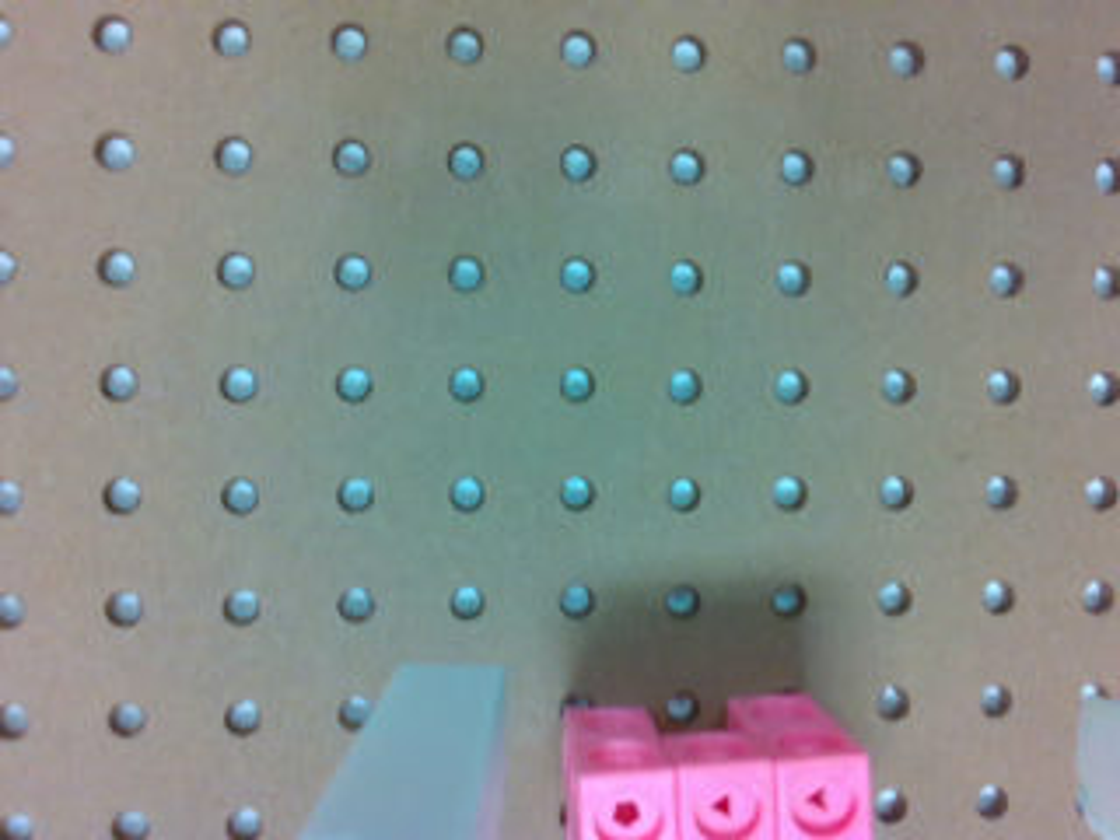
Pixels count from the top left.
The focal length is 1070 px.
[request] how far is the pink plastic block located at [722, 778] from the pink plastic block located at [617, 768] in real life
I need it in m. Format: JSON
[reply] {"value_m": 0.021}
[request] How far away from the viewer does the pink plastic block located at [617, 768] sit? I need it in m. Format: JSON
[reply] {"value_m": 0.217}
